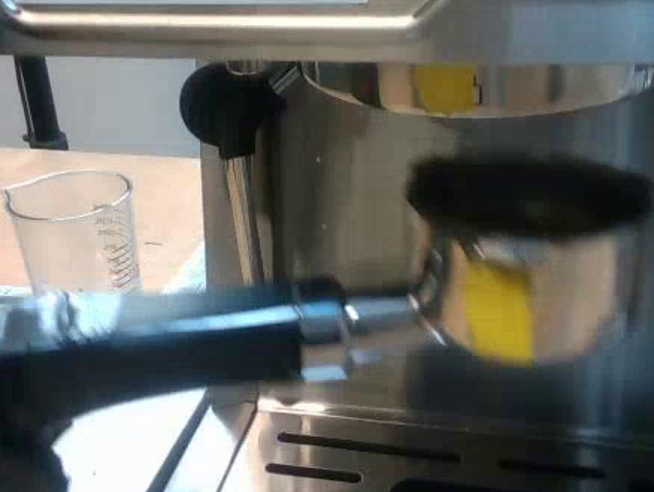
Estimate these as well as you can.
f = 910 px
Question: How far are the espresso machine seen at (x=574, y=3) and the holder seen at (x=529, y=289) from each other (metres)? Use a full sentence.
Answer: Between the espresso machine seen at (x=574, y=3) and the holder seen at (x=529, y=289), the distance is 0.082 metres.

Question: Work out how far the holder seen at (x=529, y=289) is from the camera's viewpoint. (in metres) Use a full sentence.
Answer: The camera sees the holder seen at (x=529, y=289) at a depth of 0.219 metres.

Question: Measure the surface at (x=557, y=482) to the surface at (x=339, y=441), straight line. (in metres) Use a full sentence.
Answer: In the real scene, the surface at (x=557, y=482) and the surface at (x=339, y=441) are separated by 0.077 metres, point to point.

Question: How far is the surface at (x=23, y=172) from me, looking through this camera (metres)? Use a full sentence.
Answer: Seen from the camera, the surface at (x=23, y=172) lies at a depth of 0.713 metres.

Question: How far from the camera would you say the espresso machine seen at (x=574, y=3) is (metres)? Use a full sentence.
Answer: The camera is separated from the espresso machine seen at (x=574, y=3) by 0.156 metres.

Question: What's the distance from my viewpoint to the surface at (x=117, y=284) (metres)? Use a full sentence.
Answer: The surface at (x=117, y=284) appears at a camera distance of 0.407 metres.

